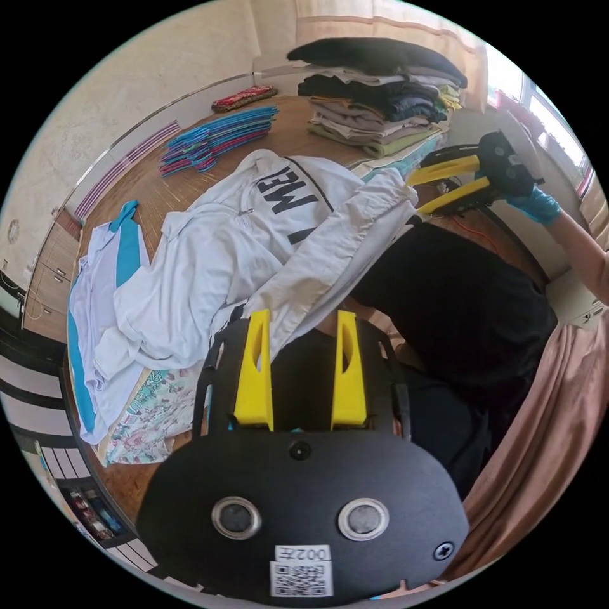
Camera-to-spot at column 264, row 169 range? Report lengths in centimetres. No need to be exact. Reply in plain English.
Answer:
32 cm, roughly.
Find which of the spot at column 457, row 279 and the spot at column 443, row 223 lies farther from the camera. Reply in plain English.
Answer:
The more distant is the spot at column 443, row 223.
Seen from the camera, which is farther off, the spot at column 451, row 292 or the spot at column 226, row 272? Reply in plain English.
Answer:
Looks like the spot at column 226, row 272.
